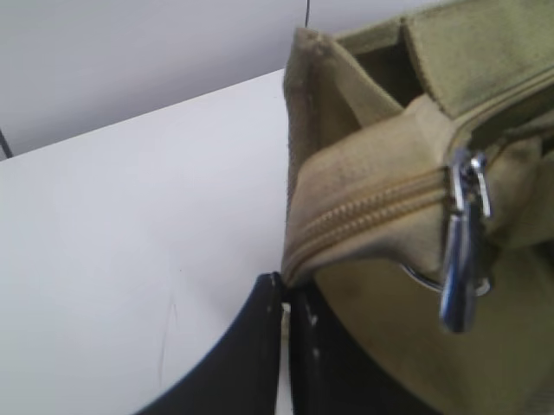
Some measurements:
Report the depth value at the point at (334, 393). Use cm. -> about 6.6 cm
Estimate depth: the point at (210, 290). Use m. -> about 0.274 m
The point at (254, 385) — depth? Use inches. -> about 2.7 in
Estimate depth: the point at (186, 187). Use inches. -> about 13.5 in
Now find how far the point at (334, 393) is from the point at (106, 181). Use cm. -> about 31.6 cm
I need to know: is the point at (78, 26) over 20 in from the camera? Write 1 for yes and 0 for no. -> 0
